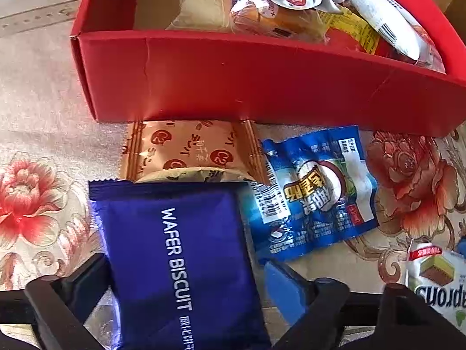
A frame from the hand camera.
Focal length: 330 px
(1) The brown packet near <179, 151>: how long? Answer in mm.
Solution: 76 millimeters.
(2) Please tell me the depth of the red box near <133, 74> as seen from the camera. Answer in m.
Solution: 0.154 meters.
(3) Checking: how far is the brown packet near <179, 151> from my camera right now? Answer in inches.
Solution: 6.6 inches.
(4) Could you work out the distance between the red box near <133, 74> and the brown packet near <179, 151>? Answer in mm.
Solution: 46 millimeters.
